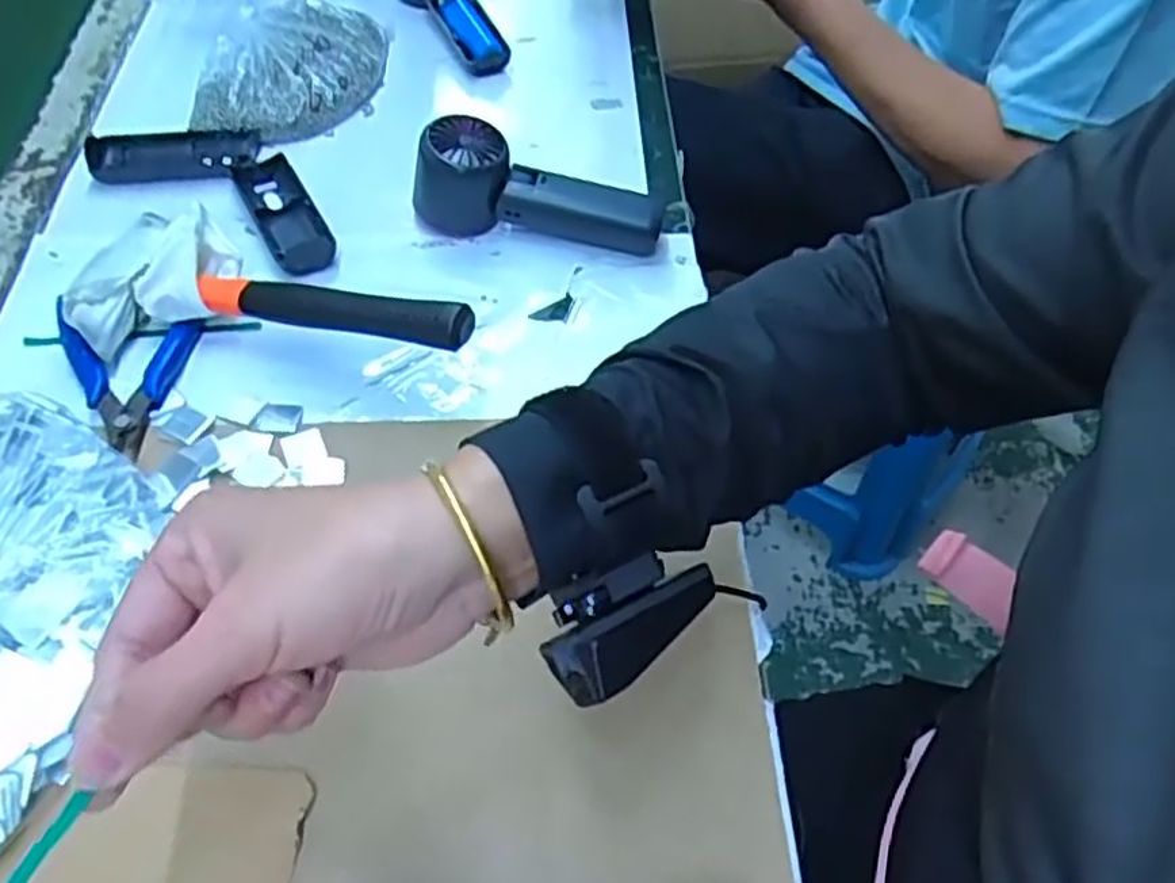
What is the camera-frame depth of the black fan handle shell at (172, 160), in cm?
57.8
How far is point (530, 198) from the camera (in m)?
0.526
